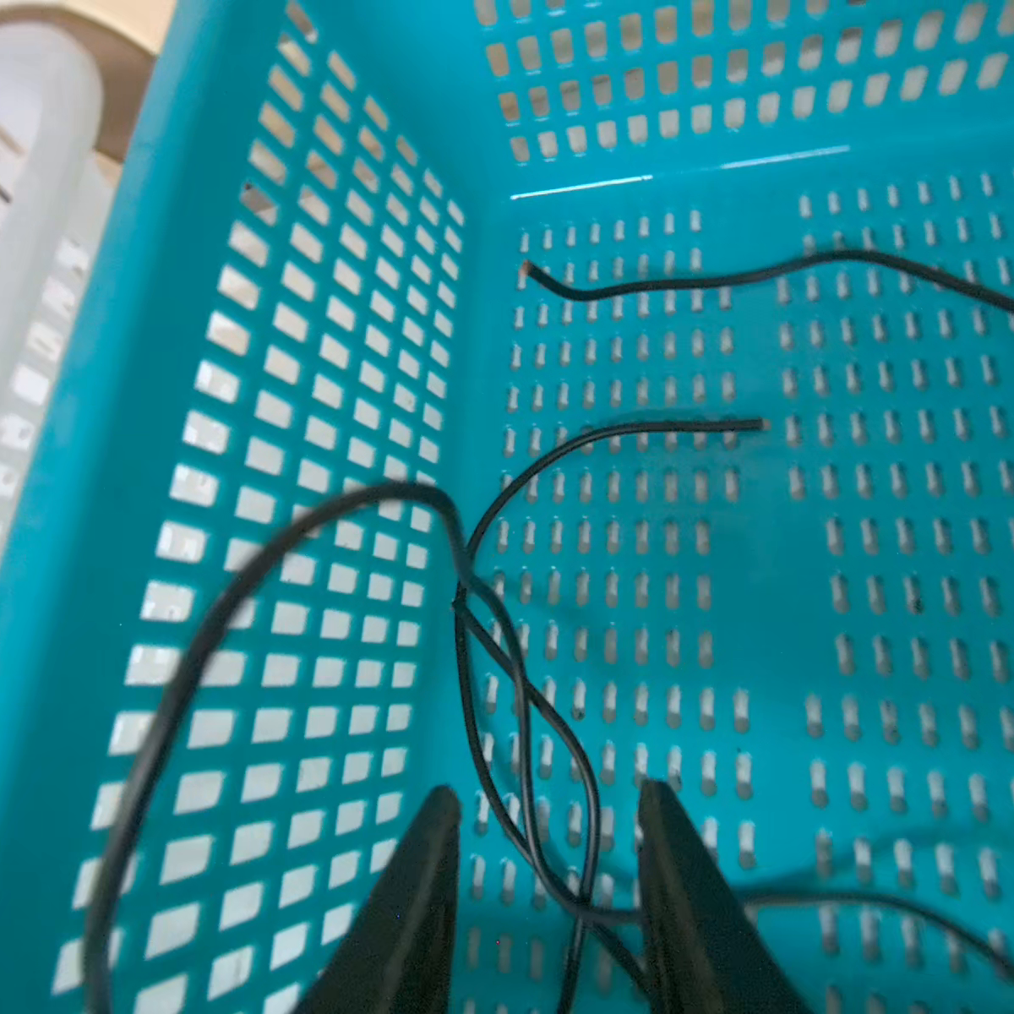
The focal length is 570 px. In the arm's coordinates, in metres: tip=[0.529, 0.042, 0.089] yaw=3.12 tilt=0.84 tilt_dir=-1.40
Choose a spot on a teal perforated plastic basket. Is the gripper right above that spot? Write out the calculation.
Teal perforated plastic basket: at (761, 571)
Where the gripper would land: (594, 776)
Offset right in the image ≈ 0.050 m
Offset up in the image ≈ 0.051 m
Image right, in the arm's axes = (cos(yaw), sin(yaw)) = (cos(3.12), sin(3.12)) = (-1.000, 0.022)
Image up, in the arm's axes = (-sin(yaw), cos(yaw)) = (-0.022, -1.000)
Move = offset right × image right + offset up × image up = 0.050 × (-1.000, 0.022) + 0.051 × (-0.022, -1.000) = (-0.051, -0.050) m
Target = tip + move = (0.529, 0.042) + (-0.051, -0.050) = (0.478, -0.008) m
Length of the move = √((-0.051)² + (-0.050)²) = 0.071 m
Lined up (within 0.02 m)? 0.071 ≥ 0.02, so no
